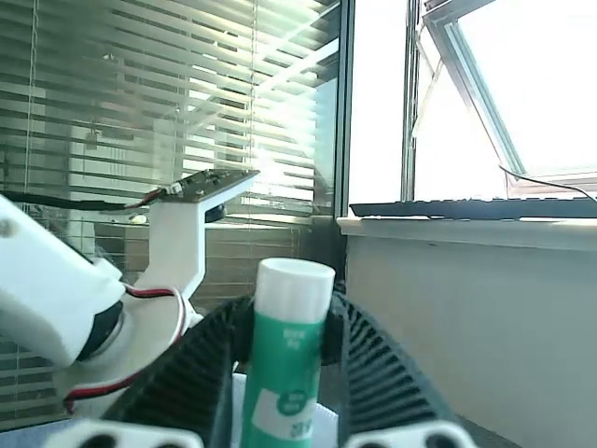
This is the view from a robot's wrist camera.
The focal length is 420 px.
<question>Say the depth of the spot at column 475, row 116. Give it in cm. Digits only.</question>
<answer>88.7</answer>
<question>If I'm looking through this camera, how far away is the glue stick near column 284, row 365 (cm)? Digits only.</question>
<answer>11.4</answer>
<question>closer one? the spot at column 181, row 42 / the spot at column 17, row 412</question>
<answer>spot at column 17, row 412</answer>
<question>Report the depth value at the spot at column 518, row 433. Give it in cm. Digits only.</question>
<answer>53.1</answer>
<question>Please compute the straight-line distance between the glue stick near column 284, row 365 and the spot at column 518, row 433. Give it in cm. Digits only.</question>
<answer>54.5</answer>
<question>Say which is more distant from the camera: the spot at column 573, row 384 or the spot at column 474, row 126.</question>
<answer>spot at column 474, row 126</answer>
<question>Checking: how far is the spot at column 309, row 81 from my camera right now (cm)? Digits only.</question>
<answer>79.4</answer>
